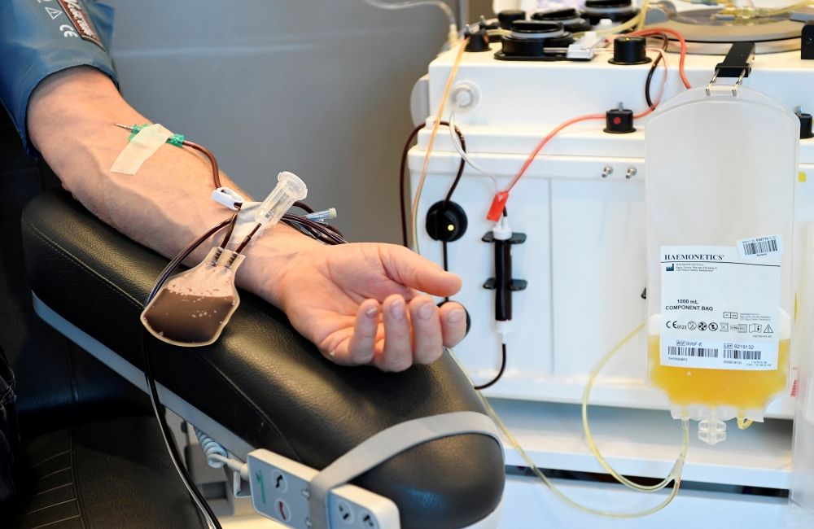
Measured from the camera, the white medical tape at (x=141, y=149) is 88.7 centimeters away.
From the lens, the spot at pixel (x=44, y=111) is about 92.9 centimeters away.
Between the spot at pixel (x=20, y=110) and the spot at pixel (x=352, y=292), the greater distance from the camera belongs to the spot at pixel (x=20, y=110).
The distance between the lens and the plasma collection bag at (x=721, y=253) is 88.2 centimeters.
Measured from the camera, the spot at pixel (x=757, y=164) is 88.9 centimeters away.
The distance of the spot at pixel (x=352, y=292) from the white medical tape at (x=141, y=149) is about 23.0 centimeters.
